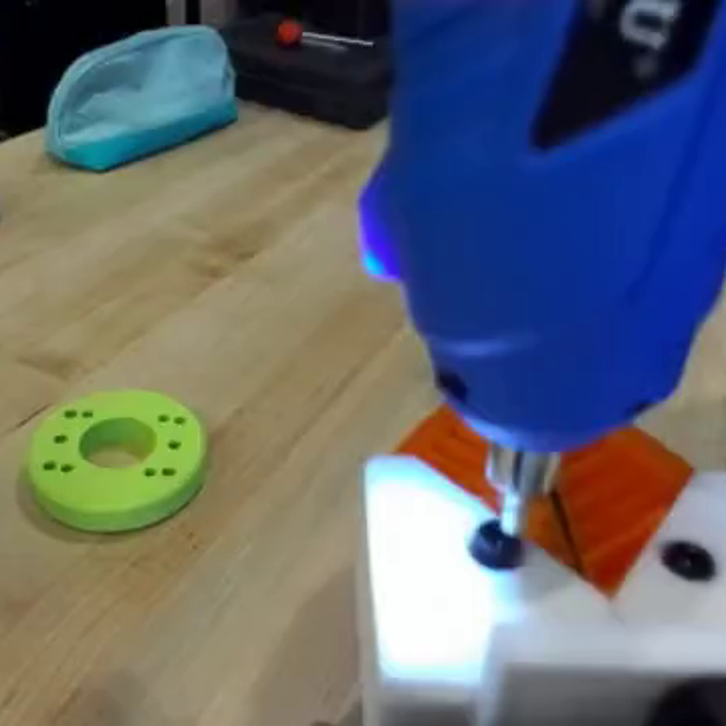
Does the width of the green disc near (103,497) exceed 7 cm?
Answer:
Yep.
